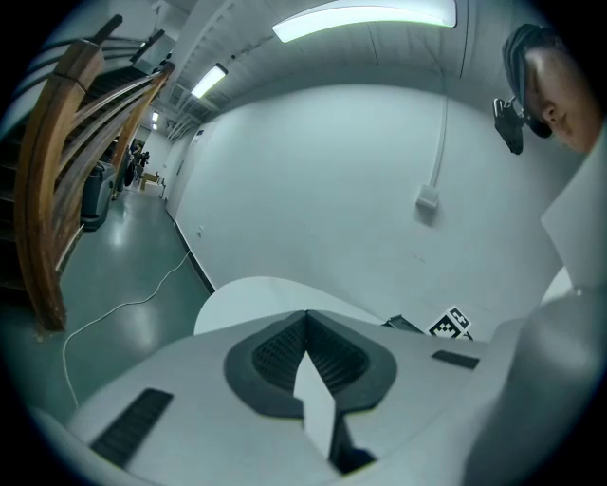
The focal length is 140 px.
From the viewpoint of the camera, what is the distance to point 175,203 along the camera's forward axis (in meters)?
2.123

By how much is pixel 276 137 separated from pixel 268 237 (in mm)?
845

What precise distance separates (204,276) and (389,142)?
6.138ft

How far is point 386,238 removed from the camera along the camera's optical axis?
1.955 feet

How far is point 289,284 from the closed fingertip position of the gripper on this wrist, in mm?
440

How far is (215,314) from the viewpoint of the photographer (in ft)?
0.782

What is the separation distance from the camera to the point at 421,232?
52.6 centimetres

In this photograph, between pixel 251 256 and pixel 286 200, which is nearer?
pixel 286 200

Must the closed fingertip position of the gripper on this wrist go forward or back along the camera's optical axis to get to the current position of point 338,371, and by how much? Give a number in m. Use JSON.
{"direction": "back", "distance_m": 0.041}

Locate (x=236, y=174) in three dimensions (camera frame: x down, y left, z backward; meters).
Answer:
(-0.639, 0.636, -1.200)

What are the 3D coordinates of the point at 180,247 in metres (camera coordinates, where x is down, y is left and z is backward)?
(0.073, 1.737, -1.646)

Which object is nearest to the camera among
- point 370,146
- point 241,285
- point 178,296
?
point 241,285

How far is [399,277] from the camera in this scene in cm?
55.0

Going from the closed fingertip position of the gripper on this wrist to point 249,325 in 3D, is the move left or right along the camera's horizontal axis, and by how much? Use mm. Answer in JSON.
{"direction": "left", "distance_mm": 43}

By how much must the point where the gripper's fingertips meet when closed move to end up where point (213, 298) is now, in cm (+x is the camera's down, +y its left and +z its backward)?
(7.2, 20.9, -16.5)

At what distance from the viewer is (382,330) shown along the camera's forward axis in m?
0.073

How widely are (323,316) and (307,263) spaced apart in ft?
2.206

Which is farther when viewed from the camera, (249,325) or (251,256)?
(251,256)

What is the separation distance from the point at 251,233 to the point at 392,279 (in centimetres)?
91.1

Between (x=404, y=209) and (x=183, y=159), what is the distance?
4.056 m

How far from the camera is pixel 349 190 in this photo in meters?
0.699

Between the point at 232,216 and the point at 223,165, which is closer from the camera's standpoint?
the point at 232,216

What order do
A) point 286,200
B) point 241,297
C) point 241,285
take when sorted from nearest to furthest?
point 241,297 → point 241,285 → point 286,200

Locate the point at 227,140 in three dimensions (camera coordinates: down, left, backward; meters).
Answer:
(-1.295, 0.977, -1.458)

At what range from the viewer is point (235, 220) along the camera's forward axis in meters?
1.110

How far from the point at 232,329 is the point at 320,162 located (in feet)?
2.987

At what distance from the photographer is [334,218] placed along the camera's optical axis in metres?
0.722
